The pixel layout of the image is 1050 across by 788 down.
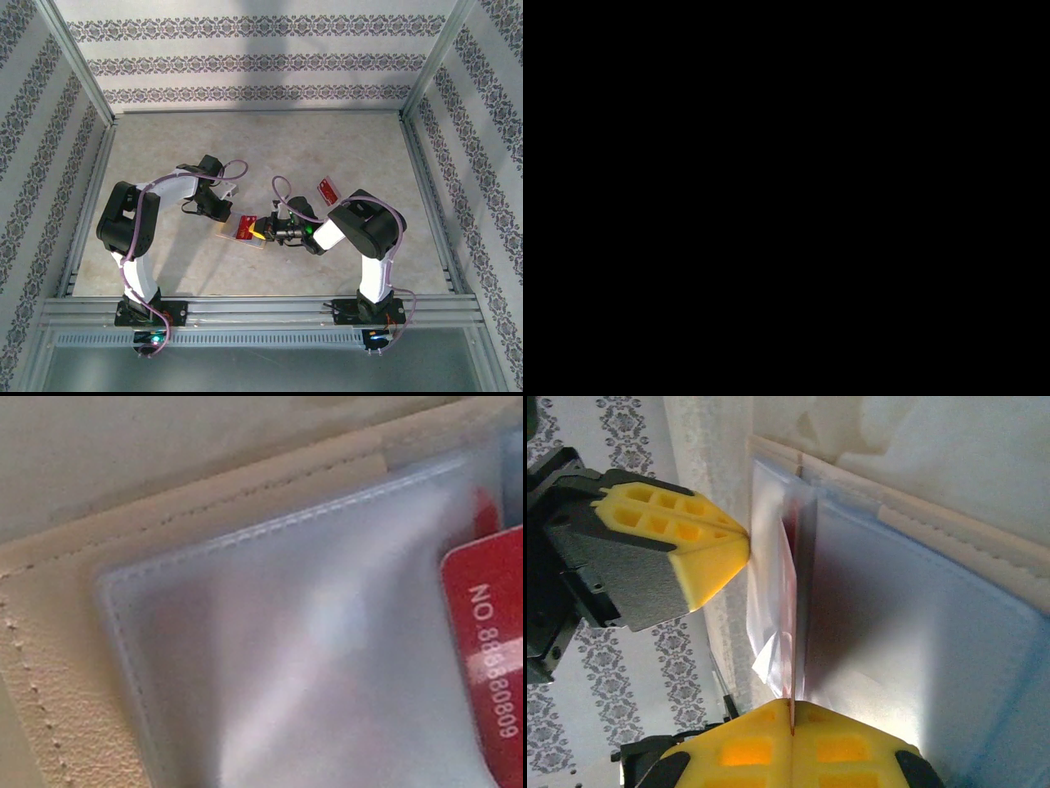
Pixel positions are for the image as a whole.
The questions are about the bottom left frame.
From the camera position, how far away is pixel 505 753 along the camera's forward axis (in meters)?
0.110

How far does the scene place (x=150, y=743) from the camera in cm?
9.2

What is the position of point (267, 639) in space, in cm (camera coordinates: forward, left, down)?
(9.3, -0.1, 0.7)

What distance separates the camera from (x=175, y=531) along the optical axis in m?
0.087

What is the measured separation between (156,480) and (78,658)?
0.026 metres

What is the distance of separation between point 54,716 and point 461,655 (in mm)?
61

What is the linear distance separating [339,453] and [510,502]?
2.9cm

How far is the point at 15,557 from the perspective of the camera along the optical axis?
8.1 cm

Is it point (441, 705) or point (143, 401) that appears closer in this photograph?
point (143, 401)

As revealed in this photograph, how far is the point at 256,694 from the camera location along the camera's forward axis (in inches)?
3.71

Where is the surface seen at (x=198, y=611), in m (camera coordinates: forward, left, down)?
(0.089, 0.009, 0.003)

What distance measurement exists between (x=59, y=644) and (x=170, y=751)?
0.87 inches

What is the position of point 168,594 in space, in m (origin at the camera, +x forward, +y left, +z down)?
(0.088, 0.012, 0.000)

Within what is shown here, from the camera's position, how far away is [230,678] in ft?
0.303

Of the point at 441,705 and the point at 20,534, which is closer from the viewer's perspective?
the point at 20,534

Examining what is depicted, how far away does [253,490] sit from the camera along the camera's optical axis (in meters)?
0.090

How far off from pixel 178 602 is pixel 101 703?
0.058 ft

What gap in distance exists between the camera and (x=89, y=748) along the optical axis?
91 mm

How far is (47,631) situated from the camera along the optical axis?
84 millimetres
